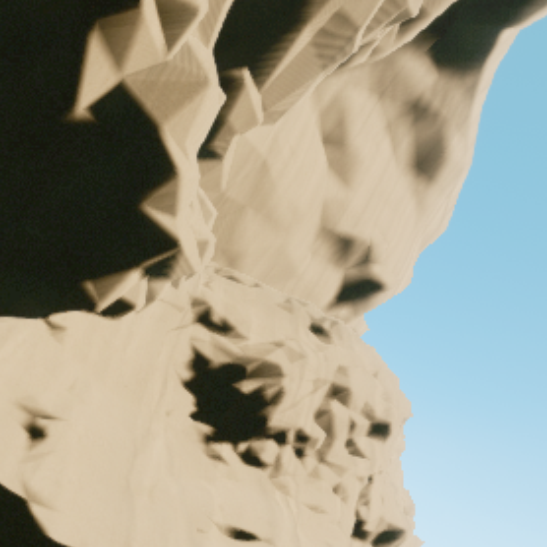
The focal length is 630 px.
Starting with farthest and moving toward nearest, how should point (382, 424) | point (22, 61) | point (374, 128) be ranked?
point (374, 128), point (382, 424), point (22, 61)

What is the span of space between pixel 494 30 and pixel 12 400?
83.0ft

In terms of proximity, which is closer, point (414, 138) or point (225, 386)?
point (225, 386)

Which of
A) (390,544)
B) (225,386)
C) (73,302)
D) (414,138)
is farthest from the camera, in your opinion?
(414,138)

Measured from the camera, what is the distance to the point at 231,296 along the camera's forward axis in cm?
1760

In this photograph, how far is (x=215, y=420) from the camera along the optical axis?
14.2m

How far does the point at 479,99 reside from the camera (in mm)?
30148

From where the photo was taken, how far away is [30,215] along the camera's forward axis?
11.6m

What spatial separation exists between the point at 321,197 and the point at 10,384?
17.2m

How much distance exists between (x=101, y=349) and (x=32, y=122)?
437 centimetres

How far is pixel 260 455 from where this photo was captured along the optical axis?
1344cm

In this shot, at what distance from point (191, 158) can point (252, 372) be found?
16.9 ft

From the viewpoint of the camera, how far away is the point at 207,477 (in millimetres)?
12129

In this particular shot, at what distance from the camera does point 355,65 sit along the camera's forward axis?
80.1ft

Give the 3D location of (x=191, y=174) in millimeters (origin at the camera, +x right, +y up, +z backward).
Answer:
(-1662, 1841, -12536)

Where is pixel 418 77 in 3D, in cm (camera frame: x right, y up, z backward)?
(520, 721, -2722)

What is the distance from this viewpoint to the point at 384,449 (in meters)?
16.7

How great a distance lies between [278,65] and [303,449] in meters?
9.85

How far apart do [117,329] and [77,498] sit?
18.9 feet

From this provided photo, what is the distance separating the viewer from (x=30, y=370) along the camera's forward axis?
9.83 meters

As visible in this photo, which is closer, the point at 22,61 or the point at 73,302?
the point at 22,61

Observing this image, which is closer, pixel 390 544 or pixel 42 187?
pixel 42 187

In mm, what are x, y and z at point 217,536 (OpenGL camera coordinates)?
(-919, -4353, -9877)
